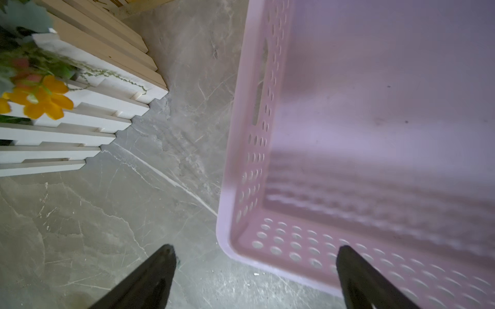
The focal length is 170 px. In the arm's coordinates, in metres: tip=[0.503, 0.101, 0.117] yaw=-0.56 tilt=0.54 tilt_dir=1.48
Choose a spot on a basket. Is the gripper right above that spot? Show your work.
Basket: pixel (360, 163)
Going straight down, the gripper lands at: (278, 203)
Error right in the picture ≈ 0.083 m
Error up in the picture ≈ 0.044 m
Picture right, in the arm's axes = (cos(yaw), sin(yaw)) = (cos(-0.56), sin(-0.56)) = (0.847, -0.531)
Picture up, in the arm's axes = (-sin(yaw), cos(yaw)) = (0.531, 0.847)
Move = error right × picture right + error up × picture up = 0.083 × (0.847, -0.531) + 0.044 × (0.531, 0.847) = (0.094, -0.007) m
Target = tip + move = (0.503, 0.101) + (0.094, -0.007) = (0.597, 0.094) m
Length of the move = √(0.094² + (-0.007)²) = 0.094 m
Lined up (within 0.02 m)? 0.094 ≥ 0.02, so no
